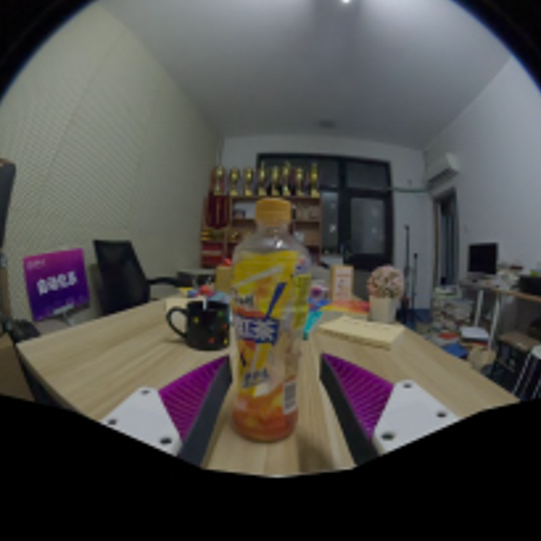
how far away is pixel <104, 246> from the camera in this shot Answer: 1.29 metres
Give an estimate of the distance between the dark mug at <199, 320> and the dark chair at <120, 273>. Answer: 1.38 metres
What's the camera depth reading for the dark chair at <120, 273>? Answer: 1.39 metres
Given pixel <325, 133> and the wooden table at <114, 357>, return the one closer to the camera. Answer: the wooden table at <114, 357>
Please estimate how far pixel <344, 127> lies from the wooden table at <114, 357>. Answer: 4.02 metres
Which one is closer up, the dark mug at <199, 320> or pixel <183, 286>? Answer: the dark mug at <199, 320>
